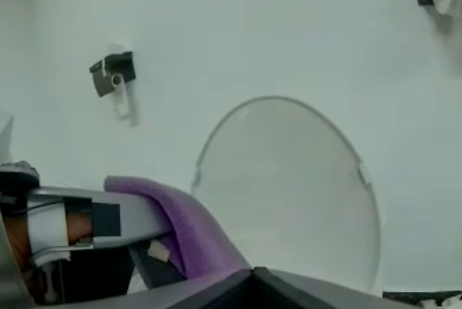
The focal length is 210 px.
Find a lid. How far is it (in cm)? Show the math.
Position in the image: (288, 190)
Edge pixels: (196, 167), (378, 206)
Span in pixels = sqrt((378 - 196)**2 + (206 - 167)**2) = 186 px
True span ~ 31.2 cm
Depth = focal length * true span / span in pixels = 210 * 31.2 / 186 = 35.2 cm
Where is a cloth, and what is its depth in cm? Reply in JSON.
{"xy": [180, 218], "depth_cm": 12.6}
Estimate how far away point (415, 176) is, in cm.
49.7
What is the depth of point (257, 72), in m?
0.560
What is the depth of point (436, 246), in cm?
53.1
